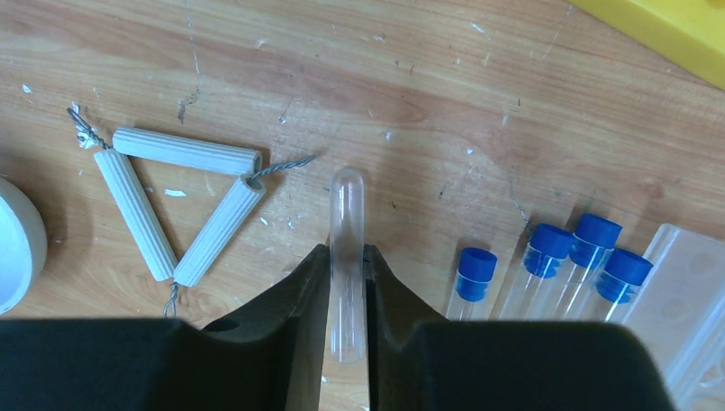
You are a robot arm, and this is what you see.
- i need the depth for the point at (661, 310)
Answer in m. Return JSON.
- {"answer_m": 0.138}
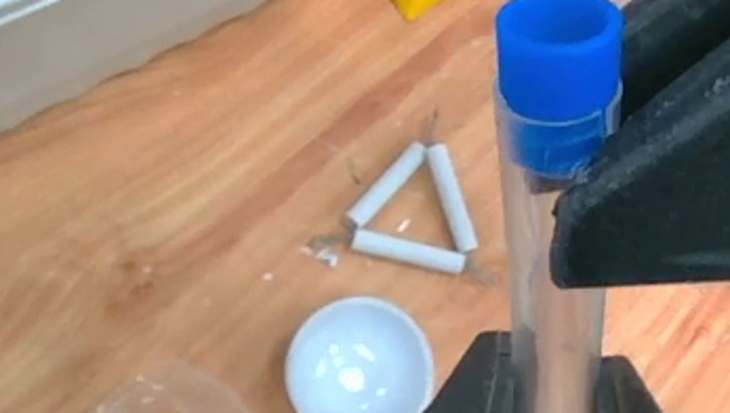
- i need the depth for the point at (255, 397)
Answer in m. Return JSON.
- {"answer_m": 0.412}
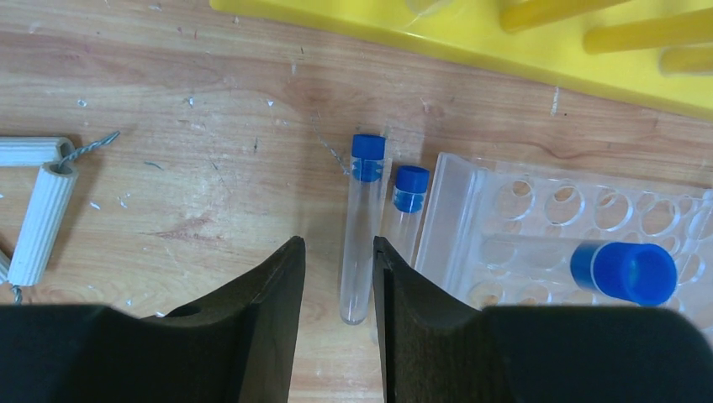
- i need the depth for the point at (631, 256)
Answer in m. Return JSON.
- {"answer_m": 0.074}
